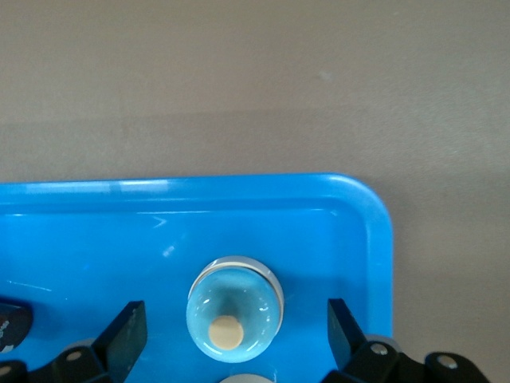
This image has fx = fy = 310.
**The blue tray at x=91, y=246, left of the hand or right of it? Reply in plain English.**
It's left for the blue tray at x=91, y=246.

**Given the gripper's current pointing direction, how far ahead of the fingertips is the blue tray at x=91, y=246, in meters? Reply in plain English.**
0.058 metres forward.

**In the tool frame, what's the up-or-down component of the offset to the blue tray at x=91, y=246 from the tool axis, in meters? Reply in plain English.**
Offset is 0.015 metres up.

